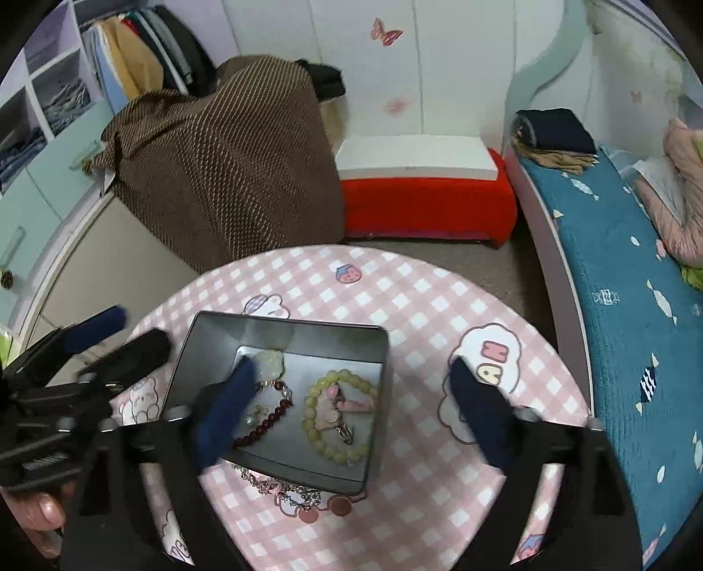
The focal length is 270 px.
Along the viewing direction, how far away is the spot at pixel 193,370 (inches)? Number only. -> 6.8
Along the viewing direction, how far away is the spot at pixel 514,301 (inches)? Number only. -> 36.4
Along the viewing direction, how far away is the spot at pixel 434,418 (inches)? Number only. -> 6.8
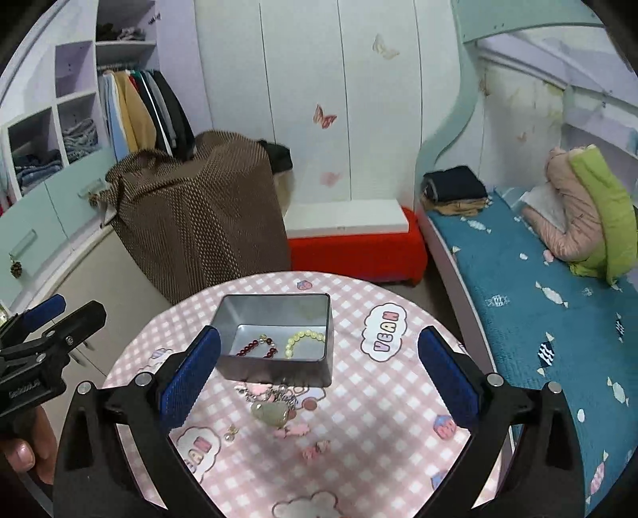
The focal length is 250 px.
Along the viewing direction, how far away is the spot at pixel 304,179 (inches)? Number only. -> 52.6
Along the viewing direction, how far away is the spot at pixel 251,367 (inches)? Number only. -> 9.7
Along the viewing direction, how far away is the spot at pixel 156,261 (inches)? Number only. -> 32.0
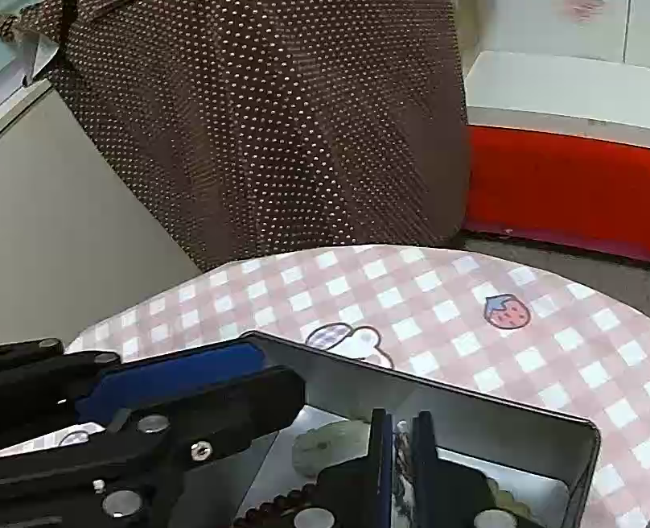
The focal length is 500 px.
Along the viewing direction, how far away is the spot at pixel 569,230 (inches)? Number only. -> 39.4
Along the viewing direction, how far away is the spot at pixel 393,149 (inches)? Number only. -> 29.5
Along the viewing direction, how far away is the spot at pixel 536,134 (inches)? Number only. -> 35.9
